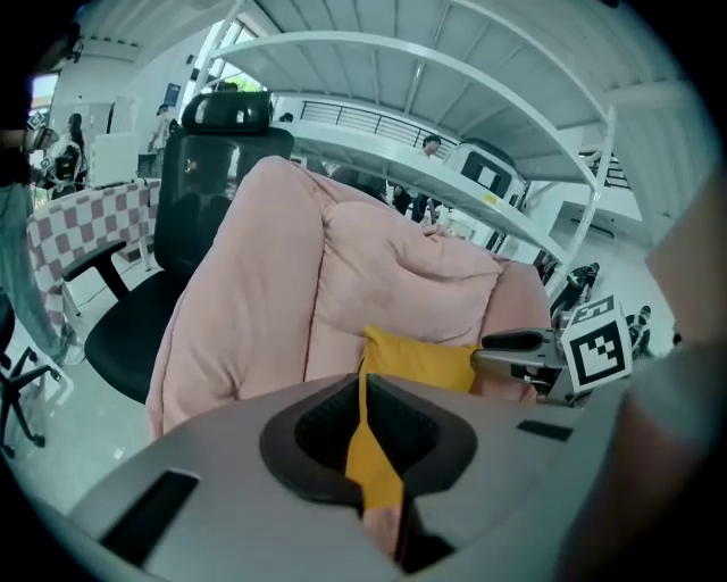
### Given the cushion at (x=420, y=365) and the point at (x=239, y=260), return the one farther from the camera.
The cushion at (x=420, y=365).

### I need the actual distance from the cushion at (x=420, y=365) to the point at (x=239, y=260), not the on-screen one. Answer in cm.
It comes to 22.7 cm.

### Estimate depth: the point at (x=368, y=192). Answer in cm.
Close to 123.3 cm.

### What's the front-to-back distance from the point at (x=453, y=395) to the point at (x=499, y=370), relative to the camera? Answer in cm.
Looks like 11.0 cm.

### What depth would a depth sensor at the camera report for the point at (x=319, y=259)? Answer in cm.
I'd say 24.5 cm.

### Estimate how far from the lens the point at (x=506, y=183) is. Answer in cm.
Close to 54.6 cm.

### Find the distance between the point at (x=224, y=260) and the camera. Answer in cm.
Close to 14.4 cm.

